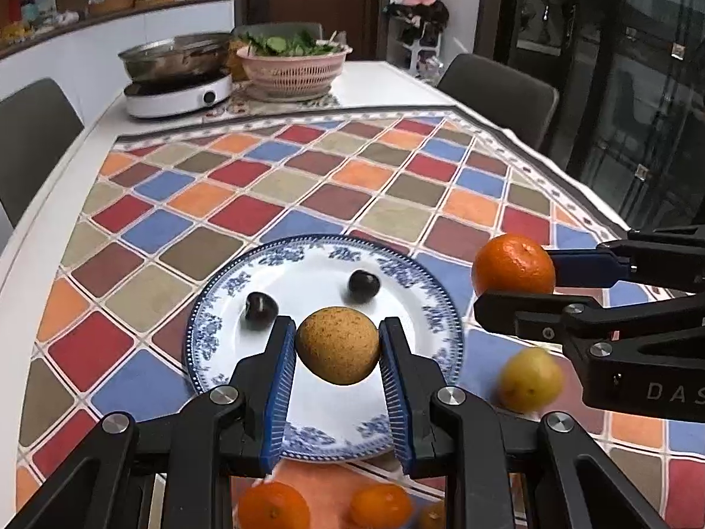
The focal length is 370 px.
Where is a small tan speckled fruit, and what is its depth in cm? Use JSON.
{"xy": [338, 346], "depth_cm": 10.3}
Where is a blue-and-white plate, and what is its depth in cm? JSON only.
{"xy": [401, 274], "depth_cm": 32.7}
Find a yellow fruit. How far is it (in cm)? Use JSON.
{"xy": [530, 379], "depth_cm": 20.5}
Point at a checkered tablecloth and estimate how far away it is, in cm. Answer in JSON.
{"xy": [282, 188], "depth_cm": 45.8}
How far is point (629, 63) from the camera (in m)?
0.943
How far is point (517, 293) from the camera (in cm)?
13.1
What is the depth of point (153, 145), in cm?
56.7
